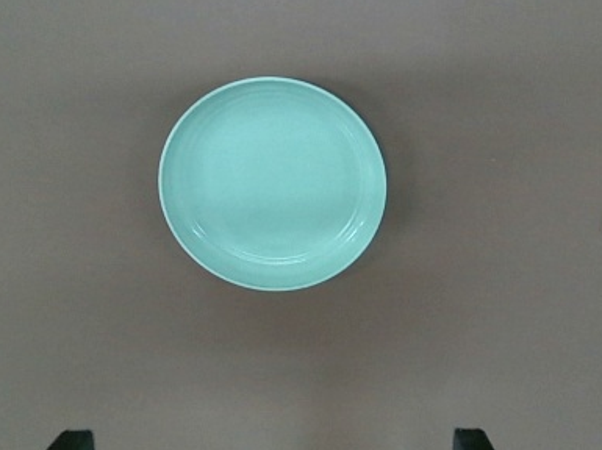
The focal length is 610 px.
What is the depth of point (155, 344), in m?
0.62
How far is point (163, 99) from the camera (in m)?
0.52
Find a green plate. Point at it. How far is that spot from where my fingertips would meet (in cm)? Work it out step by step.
Where the fingertips would meet: pixel (276, 442), depth ≈ 16.4 cm
Green plate: pixel (272, 174), depth ≈ 54.5 cm
Ahead = object depth - fingertip depth = 54.5 - 16.4 = 38.1 cm
Right of the fingertips ≈ -2.7 cm
Down from the fingertips ≈ -9.7 cm
Total distance = √(ahead² + right² + down²) = √(38.1² + (-2.7)² + (-9.7)²) = 39.4 cm
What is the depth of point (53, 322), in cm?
61.3
